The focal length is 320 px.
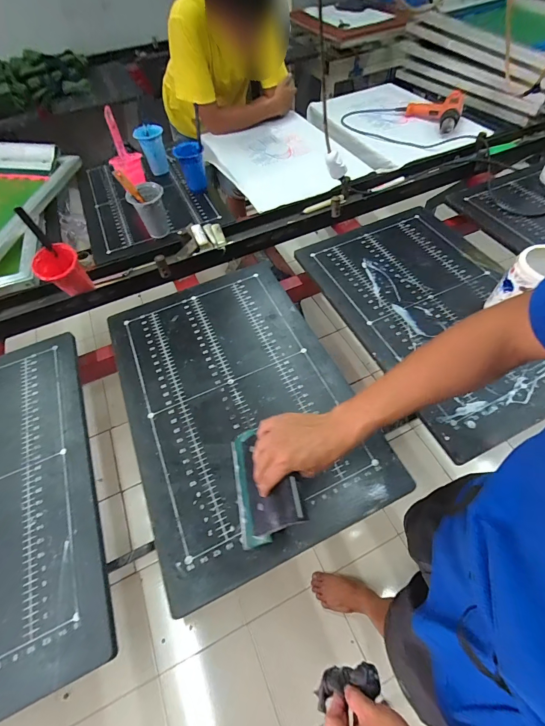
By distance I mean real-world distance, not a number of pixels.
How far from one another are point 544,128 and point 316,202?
91.4 centimetres

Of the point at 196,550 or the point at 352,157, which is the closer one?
the point at 196,550

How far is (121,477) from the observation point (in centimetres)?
146.8

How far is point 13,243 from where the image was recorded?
0.90 m

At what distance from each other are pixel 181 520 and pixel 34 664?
0.764 ft

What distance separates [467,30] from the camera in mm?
1238

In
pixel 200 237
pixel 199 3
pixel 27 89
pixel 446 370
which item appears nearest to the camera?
pixel 446 370

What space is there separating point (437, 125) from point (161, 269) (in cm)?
116.0

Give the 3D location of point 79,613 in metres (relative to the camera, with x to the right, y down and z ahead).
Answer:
(-0.266, 0.345, 0.456)

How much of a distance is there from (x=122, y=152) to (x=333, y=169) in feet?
2.10

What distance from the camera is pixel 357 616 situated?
114.6cm

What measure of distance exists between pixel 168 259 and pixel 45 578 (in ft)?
2.29

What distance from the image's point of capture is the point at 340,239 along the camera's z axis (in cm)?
86.0

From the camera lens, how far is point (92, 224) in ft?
3.28

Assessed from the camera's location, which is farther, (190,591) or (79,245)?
(79,245)

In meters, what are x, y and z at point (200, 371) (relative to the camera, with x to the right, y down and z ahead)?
(-0.145, 0.016, 0.658)

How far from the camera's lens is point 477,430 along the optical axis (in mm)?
555

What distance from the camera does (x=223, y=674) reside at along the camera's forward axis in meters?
1.10

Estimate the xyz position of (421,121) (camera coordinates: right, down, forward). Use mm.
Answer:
(567, -920, 1212)

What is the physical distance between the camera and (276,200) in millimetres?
1202

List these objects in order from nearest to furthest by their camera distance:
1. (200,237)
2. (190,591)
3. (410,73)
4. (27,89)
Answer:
1. (190,591)
2. (200,237)
3. (410,73)
4. (27,89)

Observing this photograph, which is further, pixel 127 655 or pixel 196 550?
pixel 127 655

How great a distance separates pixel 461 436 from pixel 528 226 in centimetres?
67.3
